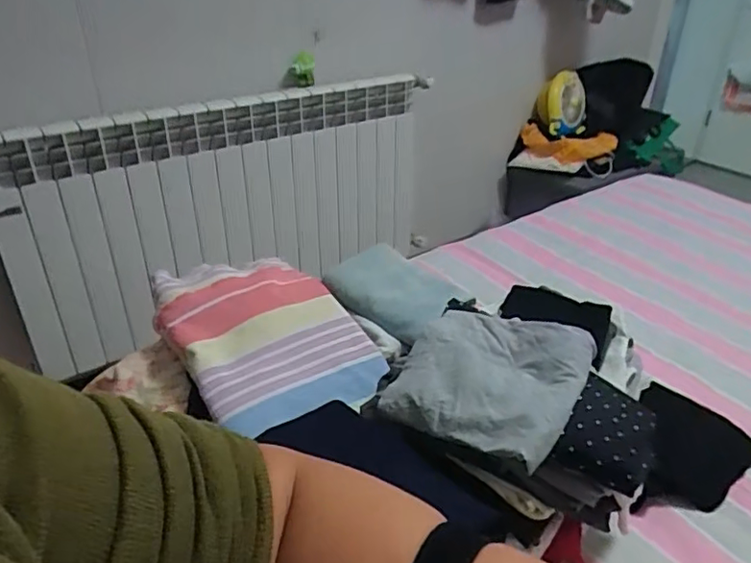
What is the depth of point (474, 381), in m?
0.719
